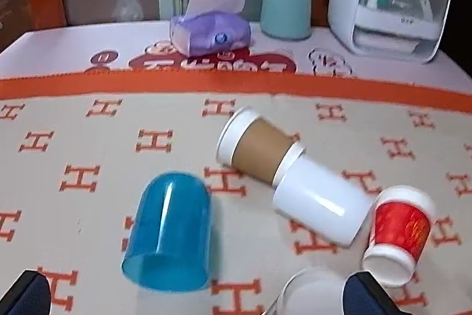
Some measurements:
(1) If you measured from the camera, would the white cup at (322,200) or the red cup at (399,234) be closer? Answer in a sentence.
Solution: Measured from the camera, the closer of the white cup at (322,200) and the red cup at (399,234) is the red cup.
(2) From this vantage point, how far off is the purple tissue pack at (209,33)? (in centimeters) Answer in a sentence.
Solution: In camera coordinates, the purple tissue pack at (209,33) has a depth of 60.6 centimeters.
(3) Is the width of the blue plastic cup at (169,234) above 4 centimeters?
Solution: Yes.
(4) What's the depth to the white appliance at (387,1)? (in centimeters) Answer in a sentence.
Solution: The distance between the lens and the white appliance at (387,1) is 56.3 centimeters.
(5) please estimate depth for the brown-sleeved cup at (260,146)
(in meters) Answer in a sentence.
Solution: The brown-sleeved cup at (260,146) appears at a camera distance of 0.364 meters.
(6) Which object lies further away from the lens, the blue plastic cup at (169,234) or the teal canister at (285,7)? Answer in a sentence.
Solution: When the blue plastic cup at (169,234) and the teal canister at (285,7) are compared by camera distance, the farther is the teal canister.
